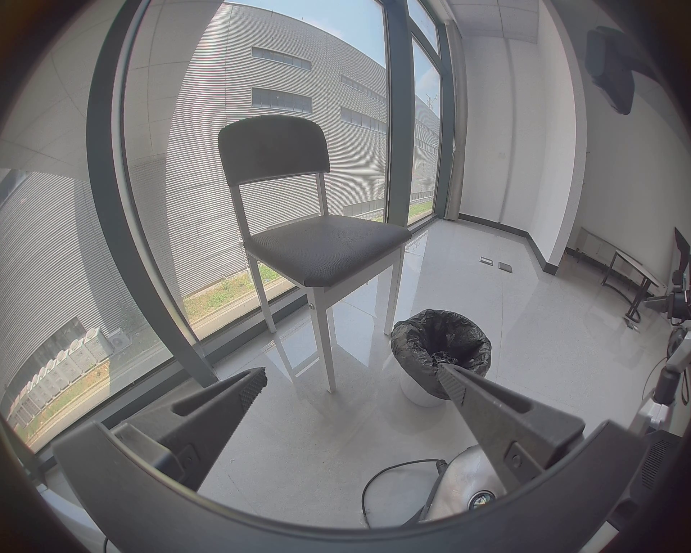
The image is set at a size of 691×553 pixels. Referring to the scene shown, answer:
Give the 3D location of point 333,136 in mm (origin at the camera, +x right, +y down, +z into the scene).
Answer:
(-63, -720, 809)

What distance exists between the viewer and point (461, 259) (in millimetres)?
1359

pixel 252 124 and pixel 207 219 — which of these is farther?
pixel 207 219

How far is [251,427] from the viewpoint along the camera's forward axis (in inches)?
16.60

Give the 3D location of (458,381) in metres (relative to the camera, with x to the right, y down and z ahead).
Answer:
(0.054, 0.050, 0.074)

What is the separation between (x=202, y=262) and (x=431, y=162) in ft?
8.063

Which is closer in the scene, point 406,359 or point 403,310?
point 406,359

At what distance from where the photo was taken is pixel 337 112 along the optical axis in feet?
2.507

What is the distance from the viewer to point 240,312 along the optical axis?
73.5cm

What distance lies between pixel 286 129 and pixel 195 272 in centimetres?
56.9

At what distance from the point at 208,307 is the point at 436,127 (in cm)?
280.7

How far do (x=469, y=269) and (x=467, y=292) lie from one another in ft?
1.062

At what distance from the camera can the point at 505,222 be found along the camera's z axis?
2.130 meters

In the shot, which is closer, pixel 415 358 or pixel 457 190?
pixel 415 358

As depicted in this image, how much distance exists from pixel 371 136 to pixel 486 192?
7.136ft

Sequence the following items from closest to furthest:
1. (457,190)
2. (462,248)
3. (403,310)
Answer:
1. (403,310)
2. (462,248)
3. (457,190)

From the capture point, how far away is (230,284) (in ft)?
2.198

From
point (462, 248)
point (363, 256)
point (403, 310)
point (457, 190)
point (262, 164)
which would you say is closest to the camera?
point (363, 256)

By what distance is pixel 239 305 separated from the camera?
727 mm

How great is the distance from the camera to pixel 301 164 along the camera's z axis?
0.562 meters

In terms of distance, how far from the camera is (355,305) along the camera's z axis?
3.012ft

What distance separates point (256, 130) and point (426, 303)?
101.3 cm

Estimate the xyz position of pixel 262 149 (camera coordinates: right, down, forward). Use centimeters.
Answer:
(-24.2, -37.6, 44.9)
